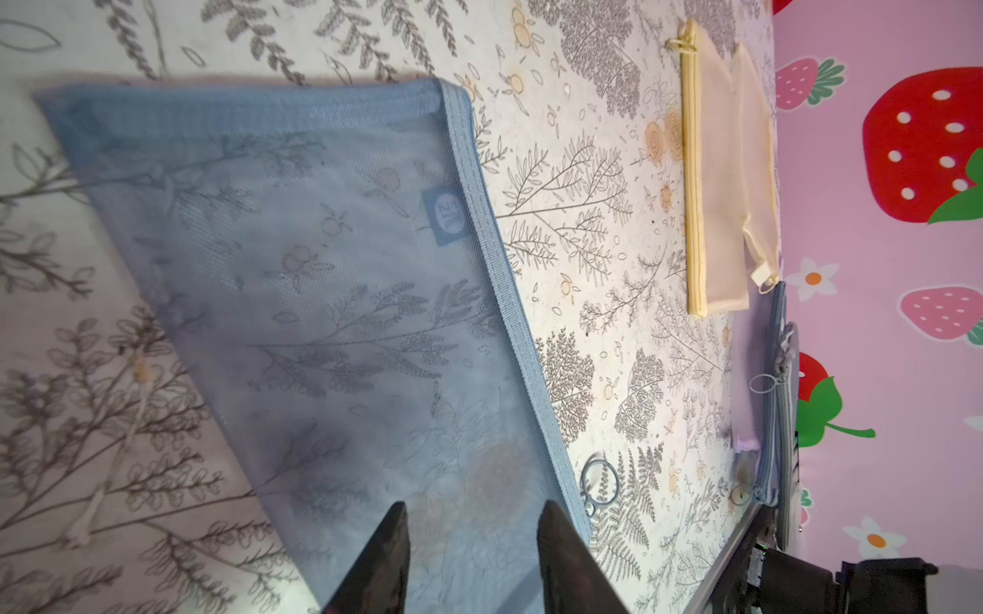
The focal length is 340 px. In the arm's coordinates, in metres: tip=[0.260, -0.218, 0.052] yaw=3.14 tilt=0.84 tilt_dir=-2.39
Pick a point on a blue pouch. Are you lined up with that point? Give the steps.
Blue pouch: pixel (297, 276)
Going straight down, the gripper lands at: (409, 470)
Offset right in the picture ~ -0.040 m
Offset up in the picture ~ 0.063 m
Picture right, in the arm's axes = (cos(yaw), sin(yaw)) = (cos(3.14), sin(3.14)) = (-1.000, 0.002)
Picture up, in the arm's axes = (-sin(yaw), cos(yaw)) = (-0.002, -1.000)
Move = offset right * picture right + offset up * picture up = -0.040 * (-1.000, 0.002) + 0.063 * (-0.002, -1.000) = (0.040, -0.063) m
Goal = tip + move = (0.260, -0.218) + (0.040, -0.063) = (0.300, -0.281) m
Distance to move = sqrt(0.040**2 + (-0.063)**2) = 0.075 m
Lined up (within 0.02 m)? 0.075 >= 0.02, so no
